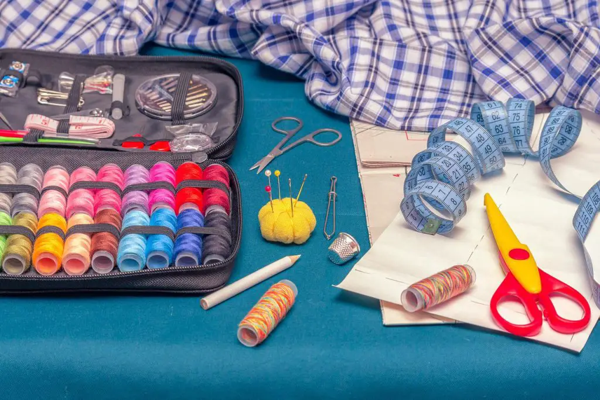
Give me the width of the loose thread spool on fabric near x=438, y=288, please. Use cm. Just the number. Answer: 1.8
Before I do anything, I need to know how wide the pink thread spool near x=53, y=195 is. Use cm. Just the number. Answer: 1.7
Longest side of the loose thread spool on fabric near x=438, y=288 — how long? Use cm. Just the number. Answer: 5.0
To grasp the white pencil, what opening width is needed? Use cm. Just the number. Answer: 0.7
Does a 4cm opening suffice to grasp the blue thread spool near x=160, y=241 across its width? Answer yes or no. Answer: yes
